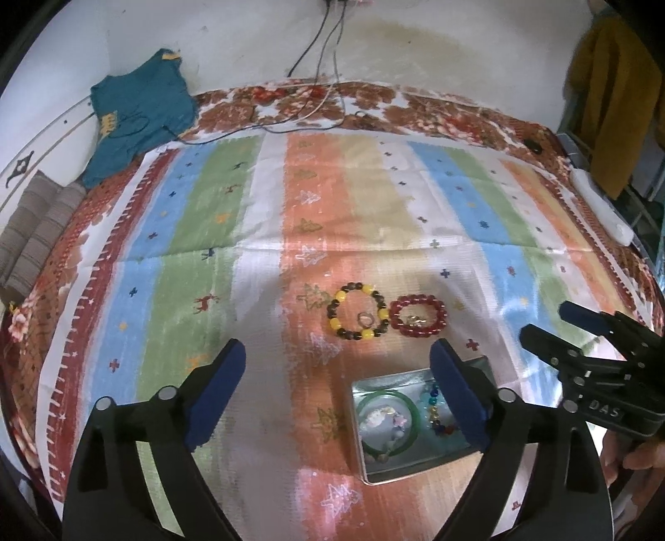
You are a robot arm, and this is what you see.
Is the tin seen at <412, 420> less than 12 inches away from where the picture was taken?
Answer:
Yep.
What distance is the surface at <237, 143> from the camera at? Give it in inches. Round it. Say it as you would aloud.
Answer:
Twenty-one inches.
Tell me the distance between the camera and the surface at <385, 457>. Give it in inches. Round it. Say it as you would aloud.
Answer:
Eight inches.
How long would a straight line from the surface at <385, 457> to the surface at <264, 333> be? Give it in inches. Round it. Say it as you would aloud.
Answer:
Seven inches.
